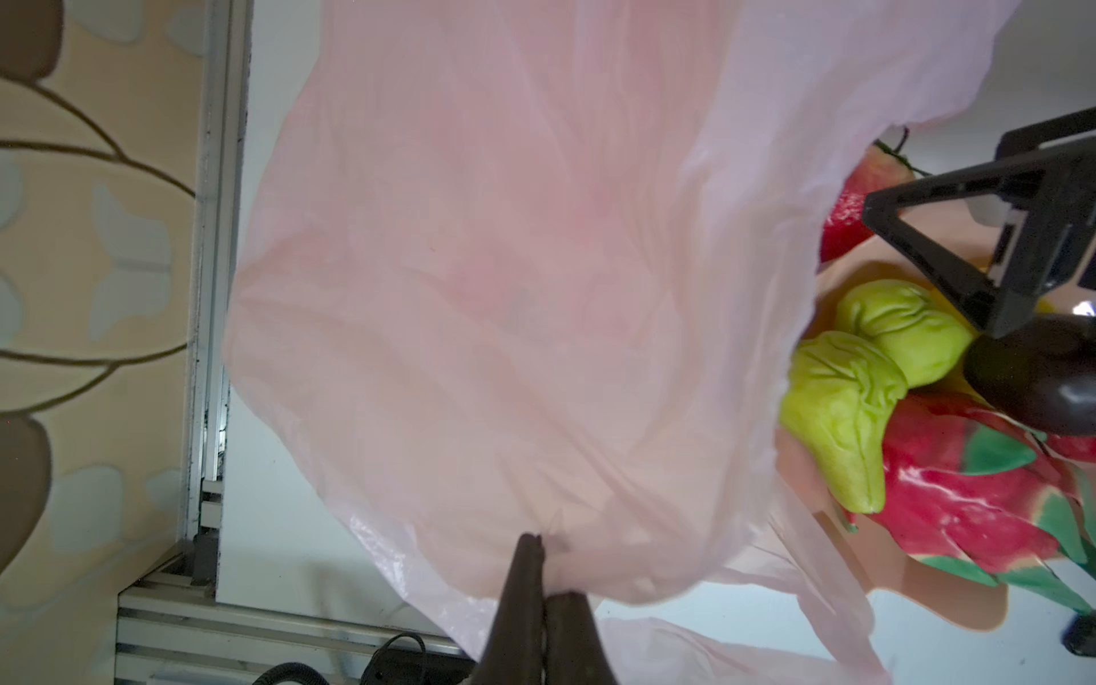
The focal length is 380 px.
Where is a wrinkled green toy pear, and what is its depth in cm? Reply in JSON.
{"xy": [846, 383], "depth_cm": 20.0}
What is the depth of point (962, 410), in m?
0.215
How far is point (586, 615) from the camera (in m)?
0.069
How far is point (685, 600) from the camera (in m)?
0.328
